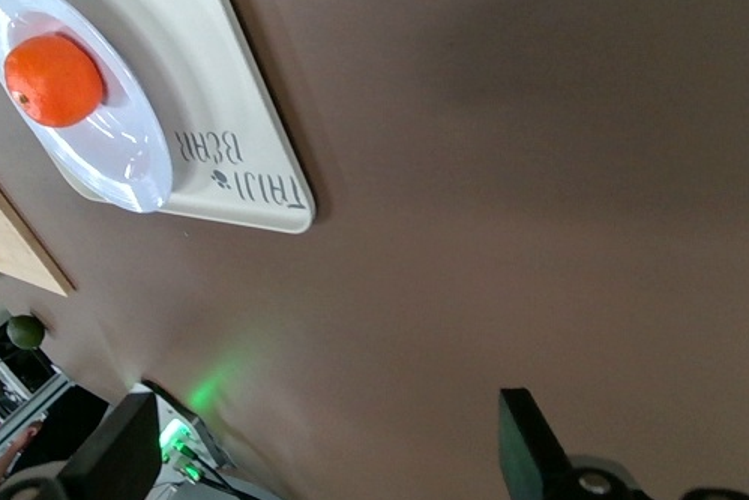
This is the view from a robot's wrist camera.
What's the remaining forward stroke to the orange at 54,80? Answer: approximately 316 mm
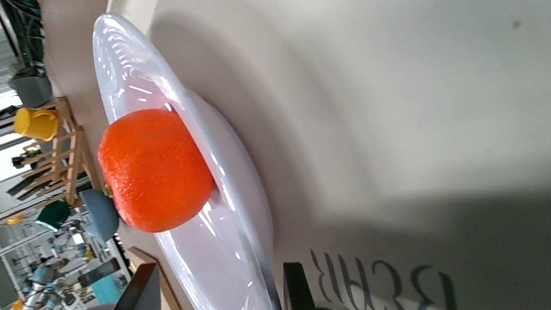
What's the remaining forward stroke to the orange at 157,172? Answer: approximately 54 mm
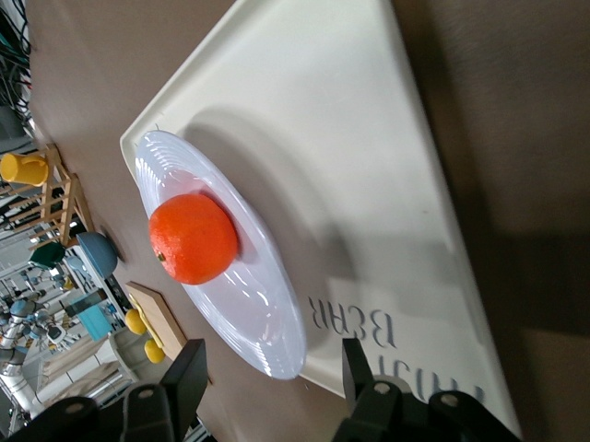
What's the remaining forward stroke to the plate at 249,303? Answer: approximately 172 mm
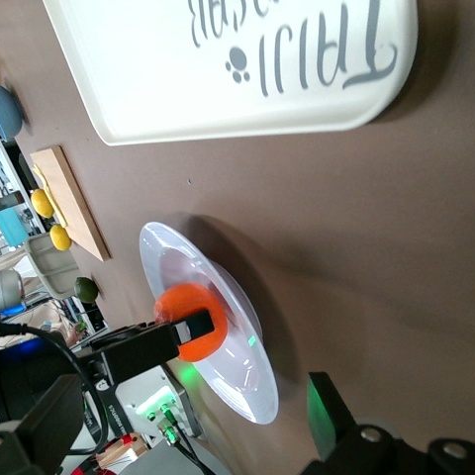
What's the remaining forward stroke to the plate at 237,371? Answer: approximately 218 mm
